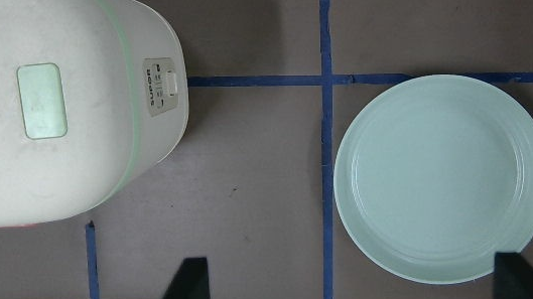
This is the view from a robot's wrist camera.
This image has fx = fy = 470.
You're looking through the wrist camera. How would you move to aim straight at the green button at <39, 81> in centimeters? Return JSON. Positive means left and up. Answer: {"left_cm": 17.8, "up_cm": 5.6}
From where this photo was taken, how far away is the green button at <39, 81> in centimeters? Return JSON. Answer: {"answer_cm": 28.0}
